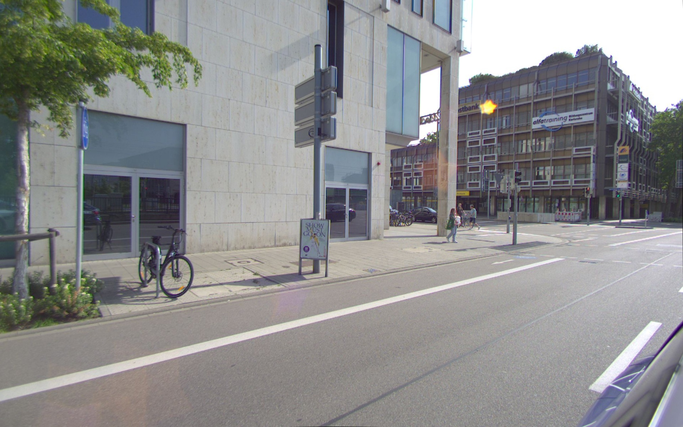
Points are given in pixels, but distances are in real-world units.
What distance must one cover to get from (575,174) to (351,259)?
1894 inches

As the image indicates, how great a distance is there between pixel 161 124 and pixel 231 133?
6.40 feet

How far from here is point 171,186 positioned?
978cm

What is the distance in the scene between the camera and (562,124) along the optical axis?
47.1m

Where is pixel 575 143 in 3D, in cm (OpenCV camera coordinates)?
(3127, -827, 4625)

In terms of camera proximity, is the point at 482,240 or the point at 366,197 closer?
the point at 366,197

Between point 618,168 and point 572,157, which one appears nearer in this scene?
point 618,168

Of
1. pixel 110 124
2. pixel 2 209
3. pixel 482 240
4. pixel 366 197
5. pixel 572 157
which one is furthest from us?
pixel 572 157

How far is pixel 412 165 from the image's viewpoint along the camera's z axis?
69.4 m

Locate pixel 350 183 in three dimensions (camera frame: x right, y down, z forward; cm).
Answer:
(56, -99, 1417)

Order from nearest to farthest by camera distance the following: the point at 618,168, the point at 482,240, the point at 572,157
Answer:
the point at 482,240
the point at 618,168
the point at 572,157

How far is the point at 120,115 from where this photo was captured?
8989 mm

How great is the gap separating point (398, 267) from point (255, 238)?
189 inches

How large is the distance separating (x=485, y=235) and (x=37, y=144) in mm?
18489

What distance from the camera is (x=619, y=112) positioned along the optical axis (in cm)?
4897

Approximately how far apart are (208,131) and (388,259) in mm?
6403

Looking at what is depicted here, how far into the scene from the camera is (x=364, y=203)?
15.0 metres

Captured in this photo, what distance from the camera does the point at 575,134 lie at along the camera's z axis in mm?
46001

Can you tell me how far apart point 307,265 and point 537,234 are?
16.8 m

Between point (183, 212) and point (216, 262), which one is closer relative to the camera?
point (216, 262)

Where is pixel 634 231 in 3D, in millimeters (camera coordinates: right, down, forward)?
(18570, 1339, 22026)

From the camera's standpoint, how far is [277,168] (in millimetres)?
11877

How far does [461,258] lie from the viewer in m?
11.1
